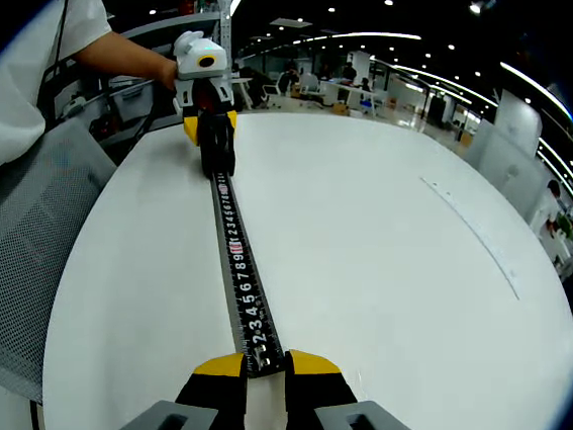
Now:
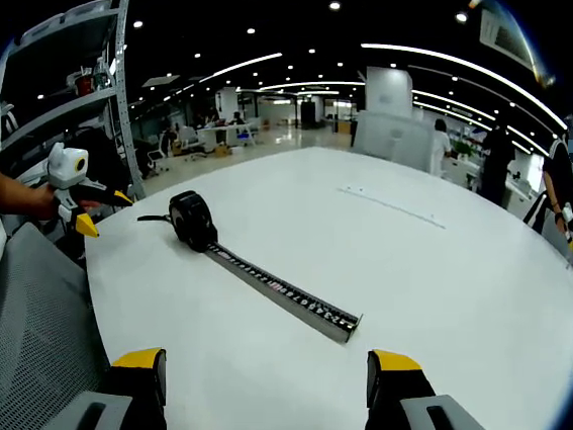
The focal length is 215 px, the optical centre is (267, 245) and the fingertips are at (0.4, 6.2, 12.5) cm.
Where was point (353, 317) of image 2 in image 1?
[281, 352]
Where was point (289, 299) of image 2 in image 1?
[232, 273]
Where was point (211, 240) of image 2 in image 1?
[226, 169]
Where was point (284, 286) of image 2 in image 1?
[244, 253]
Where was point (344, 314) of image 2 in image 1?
[273, 338]
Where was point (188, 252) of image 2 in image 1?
[199, 176]
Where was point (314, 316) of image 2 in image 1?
[239, 314]
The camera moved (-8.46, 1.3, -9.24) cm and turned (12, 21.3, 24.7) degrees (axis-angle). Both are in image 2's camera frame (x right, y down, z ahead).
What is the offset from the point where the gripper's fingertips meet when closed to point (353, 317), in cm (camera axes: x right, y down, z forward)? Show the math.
In image 1: (281, 352)
Lens distortion: small
Without the rotation = (281, 352) rotated by (-12, -21.3, -24.7) degrees = (260, 415)
Disparity in y = 415 - 317 = 98 px
Pixels from centre = 415 - 245 = 170 px
Depth = (focal length * move down - pixels from centre * move ahead) / disparity = (215 * 1.3 - 170 * (-9.24)) / 98 = (279.5 - (-1570.8)) / 98 = 1850.3 / 98 = 18.9 cm
Right of the camera: about 8.4 cm
Down from the camera: about 7.0 cm
From the fingertips = (right, down, depth) - fingertips = (8.4, 7.0, 18.9) - (0.4, 6.2, 12.5) = (8.0, 0.8, 6.4) cm
Is that point where the fingertips would close? no
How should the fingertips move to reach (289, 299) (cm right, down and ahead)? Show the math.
In image 1: (232, 273)
Lens distortion: small
Without the rotation = (232, 273) rotated by (-12, -21.3, -24.7) degrees = (168, 361)
Disparity in x = 168 - 289 = -121 px
Pixels from centre = 168 - 267 = -99 px
Depth = (focal length * move right - pixels from centre * move ahead) / disparity = (215 * (-8.46) - (-99) * (-9.24)) / (-121) = (-1818.9 - 914.76) / (-121) = -2733.66 / (-121) = 22.6 cm
Right of the camera: about 2.4 cm
Down from the camera: about 5.9 cm
From the fingertips = (right, down, depth) - fingertips = (2.4, 5.9, 22.6) - (0.4, 6.2, 12.5) = (2.0, -0.3, 10.1) cm
Is that point where the fingertips would close? no
